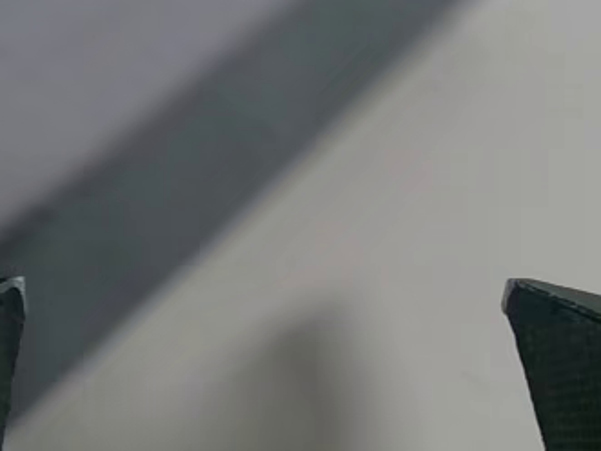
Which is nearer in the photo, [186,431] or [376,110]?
[186,431]

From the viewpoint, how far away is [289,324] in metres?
0.134

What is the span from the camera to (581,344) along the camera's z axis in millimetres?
87

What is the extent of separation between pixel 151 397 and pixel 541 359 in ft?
0.208

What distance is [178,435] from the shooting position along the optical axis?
11.9cm

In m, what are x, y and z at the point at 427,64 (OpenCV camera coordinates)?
(0.029, -0.037, 0.173)

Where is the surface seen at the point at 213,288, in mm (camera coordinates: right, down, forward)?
(-17, 12, 136)

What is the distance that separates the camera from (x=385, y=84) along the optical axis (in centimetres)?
16.8

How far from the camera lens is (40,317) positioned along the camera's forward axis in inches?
4.31

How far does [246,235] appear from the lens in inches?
5.65

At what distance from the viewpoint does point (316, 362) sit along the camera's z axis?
0.130 meters

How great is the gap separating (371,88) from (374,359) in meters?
0.056

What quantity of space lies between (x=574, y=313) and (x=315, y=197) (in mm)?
70

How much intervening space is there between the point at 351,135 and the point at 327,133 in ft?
0.048

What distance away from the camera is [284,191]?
150 millimetres

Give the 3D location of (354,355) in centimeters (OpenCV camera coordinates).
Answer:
(0.9, 2.3, 13.1)

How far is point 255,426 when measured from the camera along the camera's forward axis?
0.122 metres

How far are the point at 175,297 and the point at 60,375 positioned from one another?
29mm

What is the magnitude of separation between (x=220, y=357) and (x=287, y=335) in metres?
0.013
